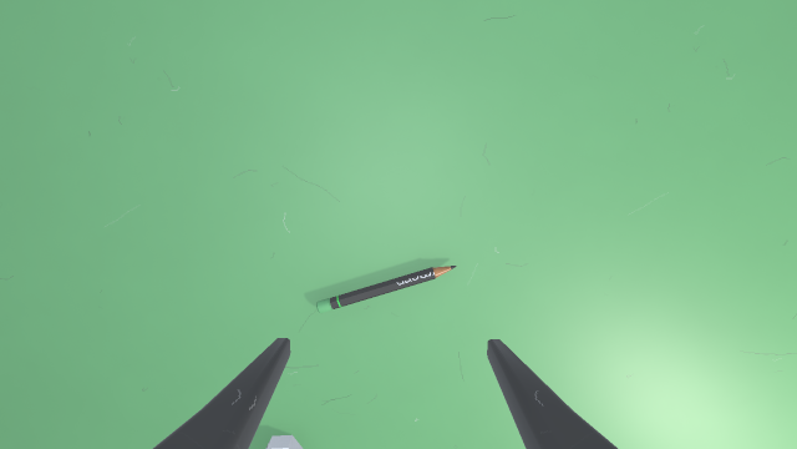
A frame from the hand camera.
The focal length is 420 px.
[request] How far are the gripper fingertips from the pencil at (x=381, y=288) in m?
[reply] 0.13
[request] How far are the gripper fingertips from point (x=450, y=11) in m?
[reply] 0.21
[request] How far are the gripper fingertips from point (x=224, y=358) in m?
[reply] 0.19
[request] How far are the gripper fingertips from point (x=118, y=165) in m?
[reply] 0.23
